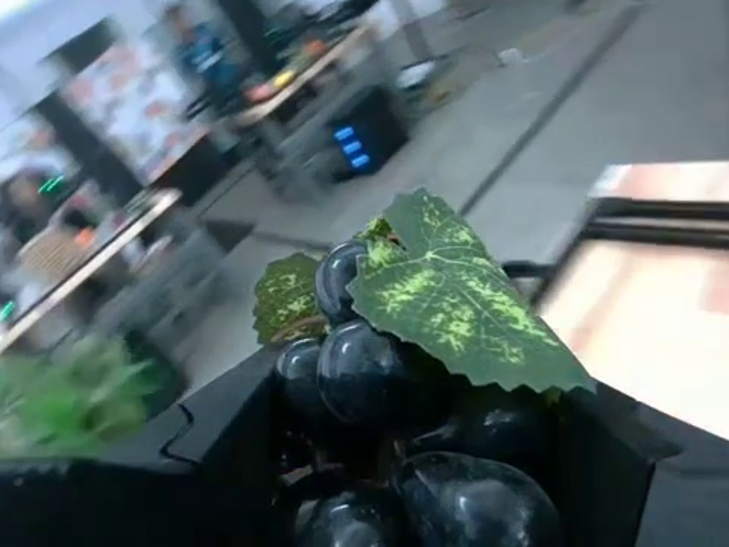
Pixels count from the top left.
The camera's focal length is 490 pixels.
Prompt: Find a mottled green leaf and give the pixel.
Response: <462, 297>

